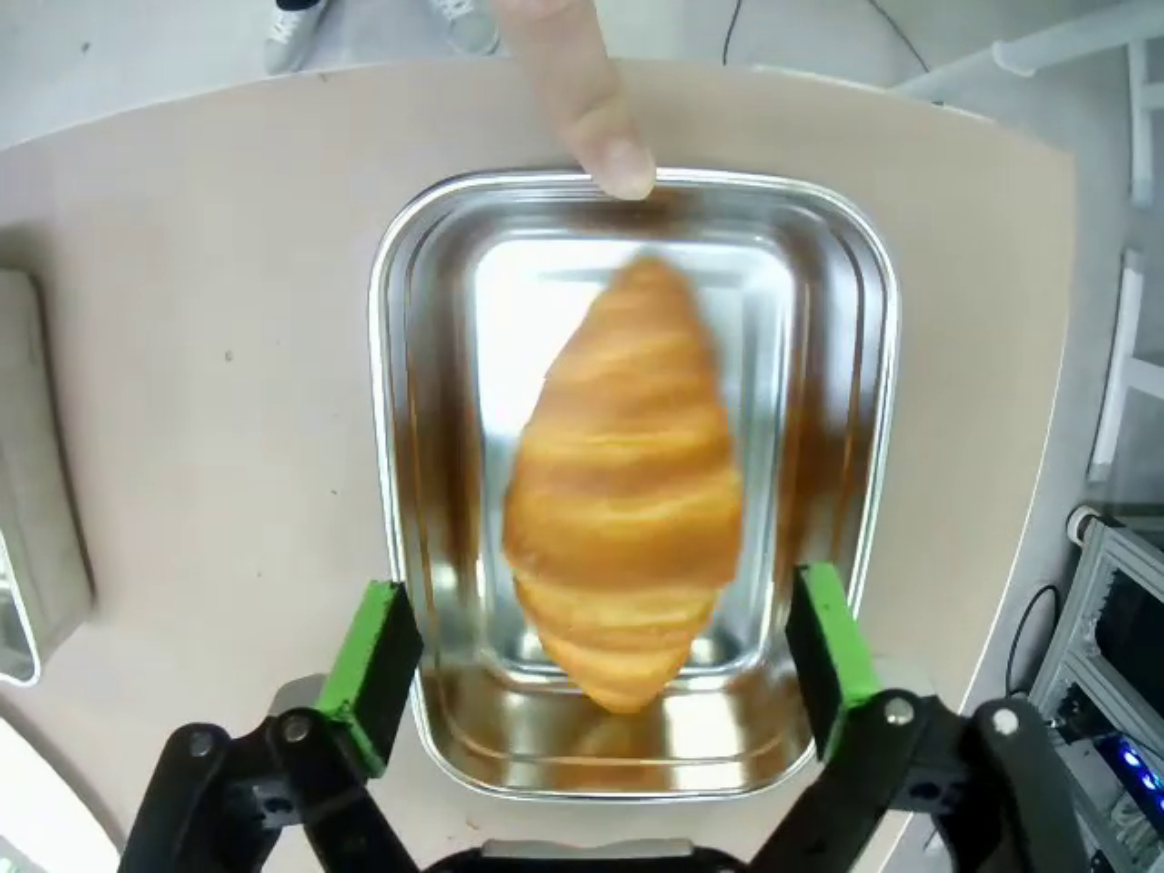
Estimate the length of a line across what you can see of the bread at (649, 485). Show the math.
Physical size ≈ 6.3 cm
Edge pixels: (510, 485), (741, 485)
Size in the image = 741 - 510 = 231 px
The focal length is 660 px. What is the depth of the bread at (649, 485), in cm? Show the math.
Distance = focal length * physical size / size in the image = 660 * 6.3 / 231 = 18.0 cm
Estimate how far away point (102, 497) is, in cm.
22.7
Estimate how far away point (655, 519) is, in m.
0.168
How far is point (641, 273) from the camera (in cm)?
17.9
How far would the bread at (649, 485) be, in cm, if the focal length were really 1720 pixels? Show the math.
Distance = focal length * physical size / size in the image = 1720 * 6.3 / 231 = 46.9 cm
